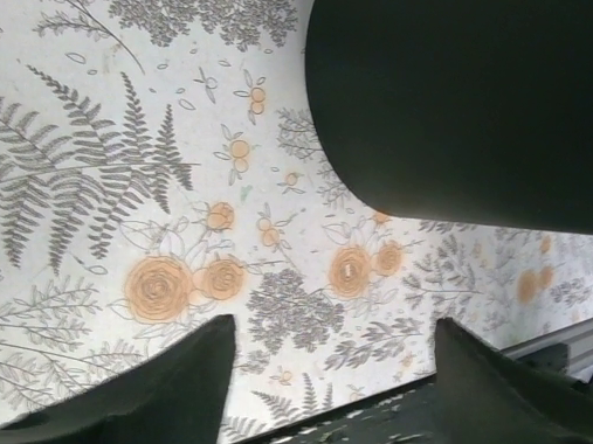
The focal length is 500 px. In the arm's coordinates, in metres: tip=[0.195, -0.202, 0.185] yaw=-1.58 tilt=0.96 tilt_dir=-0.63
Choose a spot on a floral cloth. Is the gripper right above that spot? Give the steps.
Floral cloth: pixel (101, 199)
Spot straight below the gripper: (138, 261)
Error right in the image ≈ -0.017 m
Error up in the image ≈ 0.036 m
Image right, in the arm's axes = (cos(yaw), sin(yaw)) = (cos(-1.58), sin(-1.58)) = (-0.009, -1.000)
Image up, in the arm's axes = (-sin(yaw), cos(yaw)) = (1.000, -0.009)
Move = error right * image right + error up * image up = -0.017 * (-0.009, -1.000) + 0.036 * (1.000, -0.009) = (0.036, 0.017) m
New position = tip + move = (0.195, -0.202) + (0.036, 0.017) = (0.231, -0.185) m
Length of the move = sqrt(0.036^2 + 0.017^2) = 0.040 m
Lined up (within 0.02 m)? 0.040 >= 0.02, so no
